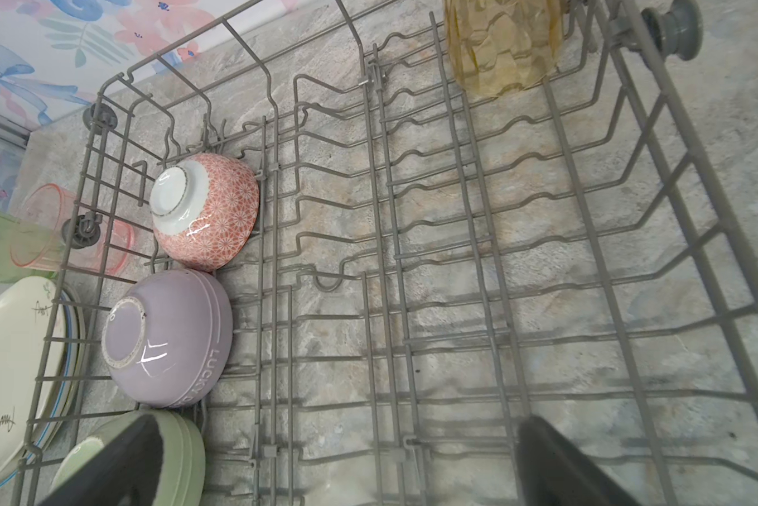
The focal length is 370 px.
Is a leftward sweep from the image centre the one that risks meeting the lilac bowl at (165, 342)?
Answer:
Yes
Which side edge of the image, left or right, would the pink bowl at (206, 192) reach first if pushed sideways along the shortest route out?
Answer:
Left
